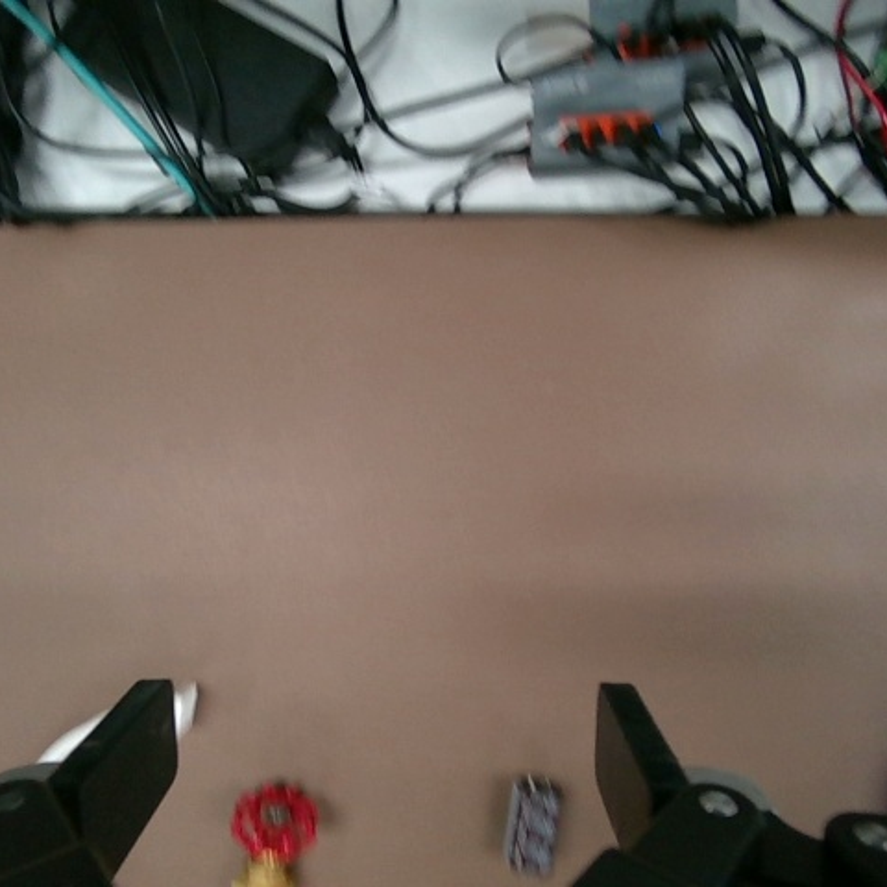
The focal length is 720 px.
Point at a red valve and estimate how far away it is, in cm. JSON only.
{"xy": [274, 821], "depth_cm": 42.2}
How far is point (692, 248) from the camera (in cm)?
46.6
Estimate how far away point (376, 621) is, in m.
0.460
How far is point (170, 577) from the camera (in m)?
0.472
